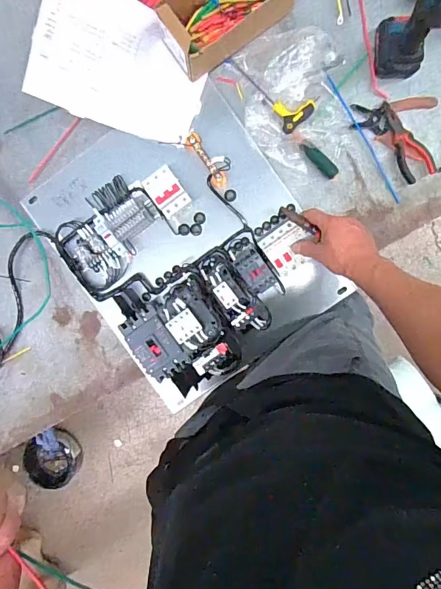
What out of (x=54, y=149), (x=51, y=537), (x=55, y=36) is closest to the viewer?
(x=55, y=36)

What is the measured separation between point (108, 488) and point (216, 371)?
3.364 feet

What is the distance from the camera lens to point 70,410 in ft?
2.656

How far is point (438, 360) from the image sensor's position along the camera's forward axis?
399mm

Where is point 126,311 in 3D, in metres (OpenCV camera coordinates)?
(-0.171, 0.031, 0.734)

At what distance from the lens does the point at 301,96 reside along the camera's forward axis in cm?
72.1

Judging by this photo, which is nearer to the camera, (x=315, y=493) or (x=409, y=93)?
(x=315, y=493)

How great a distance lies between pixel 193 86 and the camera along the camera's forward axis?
0.732 meters

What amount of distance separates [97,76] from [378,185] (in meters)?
0.536

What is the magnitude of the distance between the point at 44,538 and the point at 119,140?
1405 millimetres

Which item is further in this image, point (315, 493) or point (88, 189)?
point (88, 189)

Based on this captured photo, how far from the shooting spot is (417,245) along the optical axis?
4.294ft

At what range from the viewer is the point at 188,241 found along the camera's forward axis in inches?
29.81

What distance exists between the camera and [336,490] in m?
0.314

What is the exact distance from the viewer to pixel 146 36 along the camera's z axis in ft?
2.327

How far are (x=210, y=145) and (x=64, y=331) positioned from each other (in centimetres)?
45.0

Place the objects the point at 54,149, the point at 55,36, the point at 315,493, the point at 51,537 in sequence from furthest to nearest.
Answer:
the point at 51,537 > the point at 54,149 > the point at 55,36 > the point at 315,493

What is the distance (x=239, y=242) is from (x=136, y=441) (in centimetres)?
97.4

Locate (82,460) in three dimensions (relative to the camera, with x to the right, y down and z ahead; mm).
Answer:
(-483, 579, 1415)

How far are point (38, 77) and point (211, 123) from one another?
30.0 cm

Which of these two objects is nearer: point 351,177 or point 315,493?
point 315,493

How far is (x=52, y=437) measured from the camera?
89.2cm

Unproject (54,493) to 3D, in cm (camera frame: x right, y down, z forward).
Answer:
(-58.5, 70.3, 142.4)
